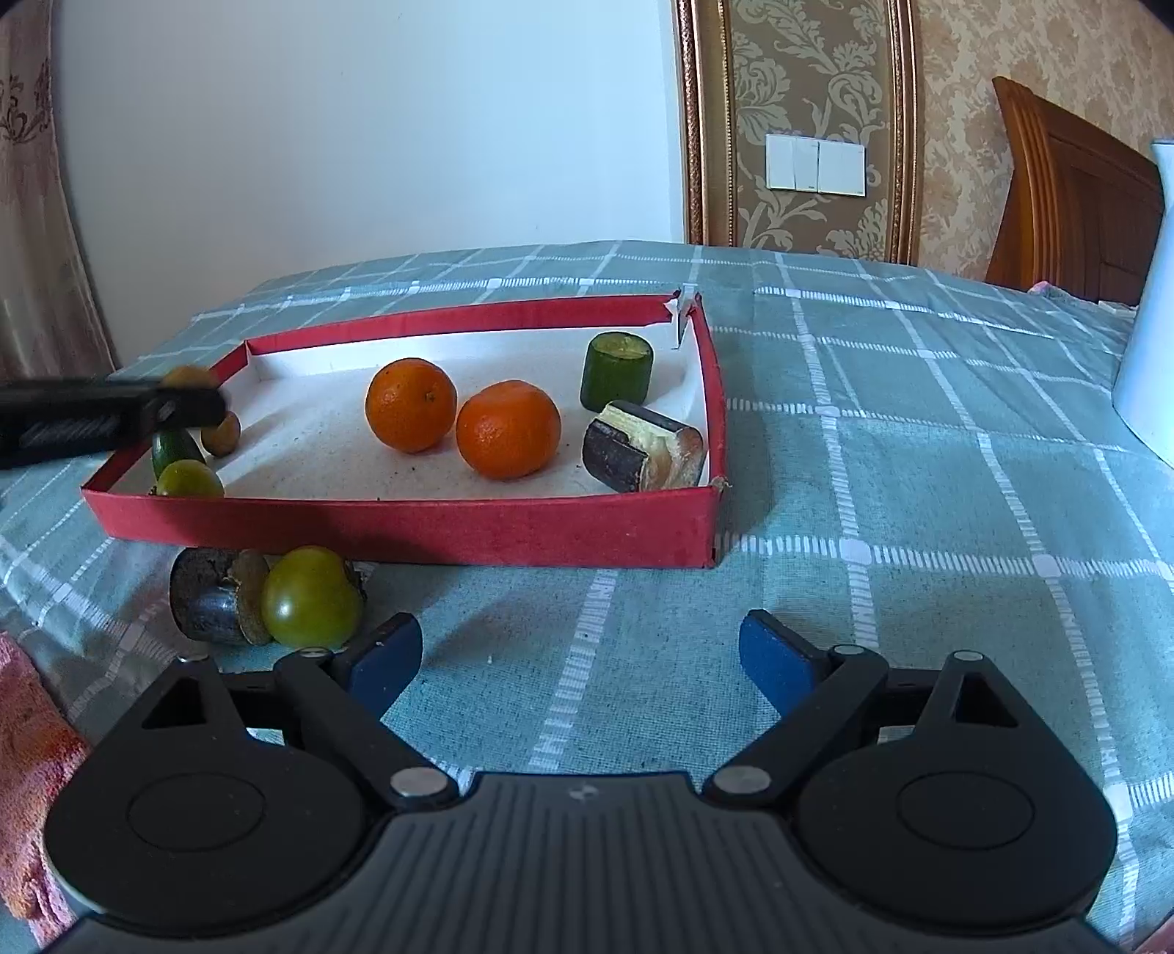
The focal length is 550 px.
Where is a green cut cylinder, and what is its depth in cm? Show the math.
Location: (617, 369)
Opposite edges: (584, 368), (650, 378)
Span in the image = √((650 - 584)² + (378 - 368)²) = 67 px
Real span ≈ 3.2 cm
Depth = focal length · real span / span in the image = 550 · 3.2 / 67 = 26.3 cm
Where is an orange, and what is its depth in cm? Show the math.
Location: (507, 428)
Opposite edges: (461, 454), (555, 407)
Span in the image = √((555 - 461)² + (454 - 407)²) = 105 px
Real span ≈ 4.4 cm
Depth = focal length · real span / span in the image = 550 · 4.4 / 105 = 23.0 cm
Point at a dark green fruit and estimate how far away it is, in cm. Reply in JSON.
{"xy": [312, 597], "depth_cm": 15.1}
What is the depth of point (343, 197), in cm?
77.8
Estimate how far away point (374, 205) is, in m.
0.793
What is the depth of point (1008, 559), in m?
0.168
